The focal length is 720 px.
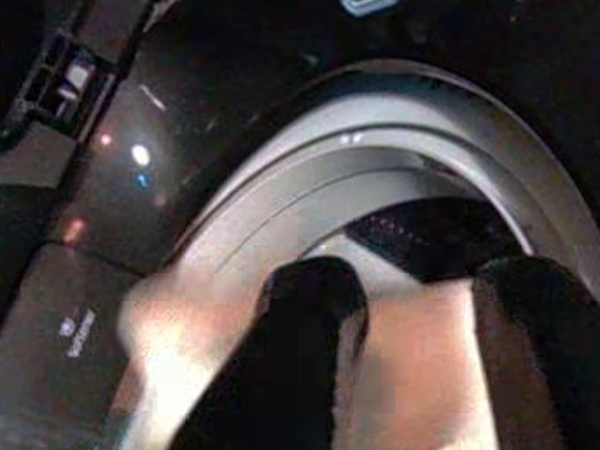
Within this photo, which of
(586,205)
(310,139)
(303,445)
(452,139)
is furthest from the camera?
(310,139)

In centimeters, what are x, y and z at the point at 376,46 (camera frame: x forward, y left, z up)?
(40.8, -4.5, 10.3)

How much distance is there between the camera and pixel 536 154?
316 millimetres

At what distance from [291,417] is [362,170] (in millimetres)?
384

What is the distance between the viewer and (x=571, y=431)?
0.063 metres

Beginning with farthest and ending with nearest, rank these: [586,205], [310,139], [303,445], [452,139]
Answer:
[310,139]
[452,139]
[586,205]
[303,445]

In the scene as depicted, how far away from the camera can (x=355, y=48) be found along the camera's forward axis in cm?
42.2

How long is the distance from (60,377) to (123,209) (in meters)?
0.124

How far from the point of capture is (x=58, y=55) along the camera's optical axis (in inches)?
18.52

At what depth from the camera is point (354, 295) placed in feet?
0.300

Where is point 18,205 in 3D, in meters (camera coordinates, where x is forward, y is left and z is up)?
(0.472, 0.180, 0.012)

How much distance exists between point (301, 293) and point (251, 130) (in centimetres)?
42.8

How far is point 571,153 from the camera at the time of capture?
28.5cm

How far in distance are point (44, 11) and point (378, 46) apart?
0.721 feet

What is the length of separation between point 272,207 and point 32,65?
17.9 centimetres

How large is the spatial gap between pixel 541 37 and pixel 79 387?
0.392m

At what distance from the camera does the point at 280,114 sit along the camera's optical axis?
0.490 meters

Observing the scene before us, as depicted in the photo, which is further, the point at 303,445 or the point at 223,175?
the point at 223,175

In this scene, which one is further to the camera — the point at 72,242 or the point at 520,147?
the point at 72,242

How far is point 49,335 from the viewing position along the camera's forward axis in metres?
0.503

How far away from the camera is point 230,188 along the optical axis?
51.5 cm

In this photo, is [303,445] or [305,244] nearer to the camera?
[303,445]

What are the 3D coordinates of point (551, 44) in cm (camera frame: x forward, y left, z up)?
(30.0, -11.0, 7.8)
